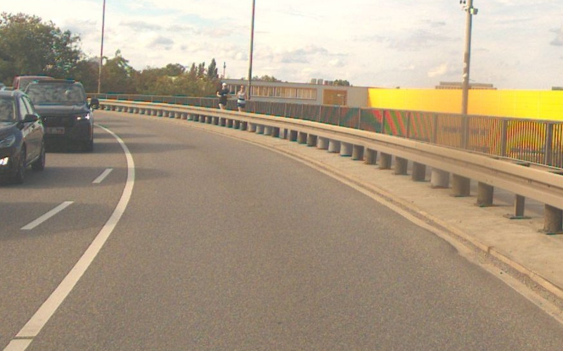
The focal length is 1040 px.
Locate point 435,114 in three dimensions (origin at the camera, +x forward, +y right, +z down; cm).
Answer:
(2634, 391, -147)

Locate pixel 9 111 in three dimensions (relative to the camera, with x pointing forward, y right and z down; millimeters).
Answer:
(18815, -4826, -1084)

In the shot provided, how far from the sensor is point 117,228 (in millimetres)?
11619

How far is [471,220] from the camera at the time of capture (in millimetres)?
11925

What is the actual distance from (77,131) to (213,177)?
797cm

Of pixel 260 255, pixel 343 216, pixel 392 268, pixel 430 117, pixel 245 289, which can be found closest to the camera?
pixel 245 289

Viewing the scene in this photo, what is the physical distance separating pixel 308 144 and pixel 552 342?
21.6m

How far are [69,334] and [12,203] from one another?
8.13 meters

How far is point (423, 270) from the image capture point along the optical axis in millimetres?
9110

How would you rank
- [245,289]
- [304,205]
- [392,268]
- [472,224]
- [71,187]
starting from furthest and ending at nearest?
[71,187]
[304,205]
[472,224]
[392,268]
[245,289]

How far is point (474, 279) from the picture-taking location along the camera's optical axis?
8.57 metres

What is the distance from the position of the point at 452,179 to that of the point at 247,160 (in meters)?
7.15

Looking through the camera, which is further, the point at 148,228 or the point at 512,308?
the point at 148,228

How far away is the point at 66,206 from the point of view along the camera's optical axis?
1408 centimetres

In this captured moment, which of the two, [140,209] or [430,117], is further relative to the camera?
[430,117]

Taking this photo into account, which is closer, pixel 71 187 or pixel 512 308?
pixel 512 308

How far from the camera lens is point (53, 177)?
61.1 ft

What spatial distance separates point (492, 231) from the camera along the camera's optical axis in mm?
10879

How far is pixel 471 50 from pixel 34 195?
12.7 metres

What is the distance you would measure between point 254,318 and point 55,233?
16.0 ft

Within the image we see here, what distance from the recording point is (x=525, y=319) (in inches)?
277

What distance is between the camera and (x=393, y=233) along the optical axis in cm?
1140

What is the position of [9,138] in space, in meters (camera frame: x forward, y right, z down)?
(17.04, -4.36, -0.58)
